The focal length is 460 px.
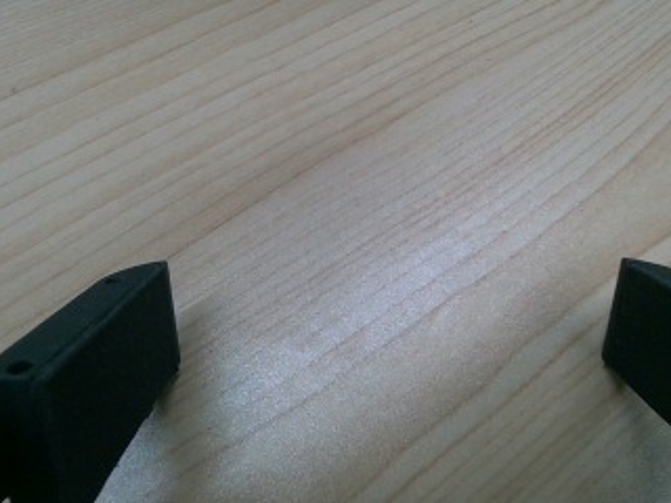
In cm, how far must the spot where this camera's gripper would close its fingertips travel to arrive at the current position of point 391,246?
1.6

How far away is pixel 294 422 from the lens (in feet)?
0.35

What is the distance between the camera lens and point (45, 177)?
13.8cm

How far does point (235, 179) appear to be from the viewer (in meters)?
0.14

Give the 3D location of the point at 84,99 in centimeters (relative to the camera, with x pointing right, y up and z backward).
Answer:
(-8.3, 5.1, -15.2)

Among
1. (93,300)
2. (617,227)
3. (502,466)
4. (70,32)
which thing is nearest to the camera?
(93,300)

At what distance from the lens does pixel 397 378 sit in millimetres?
110

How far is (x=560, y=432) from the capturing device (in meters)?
0.10

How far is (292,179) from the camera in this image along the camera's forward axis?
0.448 feet

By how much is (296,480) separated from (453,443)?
0.119 feet

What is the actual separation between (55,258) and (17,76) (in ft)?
0.25

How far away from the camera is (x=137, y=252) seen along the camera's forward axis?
12.6cm

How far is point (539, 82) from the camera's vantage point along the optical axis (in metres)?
0.15

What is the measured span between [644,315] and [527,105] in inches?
3.56

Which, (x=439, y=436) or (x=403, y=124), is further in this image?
(x=403, y=124)

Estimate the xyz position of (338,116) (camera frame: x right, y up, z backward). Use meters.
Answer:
(0.001, 0.044, -0.148)

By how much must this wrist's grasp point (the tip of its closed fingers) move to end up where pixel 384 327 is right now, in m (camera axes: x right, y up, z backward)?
(0.001, -0.012, -0.002)

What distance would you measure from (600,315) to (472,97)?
0.262ft

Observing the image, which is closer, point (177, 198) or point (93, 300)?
point (93, 300)

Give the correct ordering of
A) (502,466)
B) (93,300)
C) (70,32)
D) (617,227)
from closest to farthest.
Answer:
(93,300) < (502,466) < (617,227) < (70,32)

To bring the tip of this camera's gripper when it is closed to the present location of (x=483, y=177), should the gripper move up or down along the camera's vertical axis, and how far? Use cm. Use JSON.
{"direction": "up", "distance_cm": 3.0}

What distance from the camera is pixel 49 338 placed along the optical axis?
0.206 feet

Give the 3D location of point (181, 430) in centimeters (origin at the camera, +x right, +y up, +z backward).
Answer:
(-3.5, -4.1, -10.3)

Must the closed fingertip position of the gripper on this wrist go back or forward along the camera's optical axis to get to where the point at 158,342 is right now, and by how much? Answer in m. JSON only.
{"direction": "back", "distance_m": 0.030}

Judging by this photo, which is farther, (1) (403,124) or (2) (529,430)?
(1) (403,124)

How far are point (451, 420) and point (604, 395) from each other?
0.124ft

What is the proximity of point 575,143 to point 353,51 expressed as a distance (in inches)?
3.18
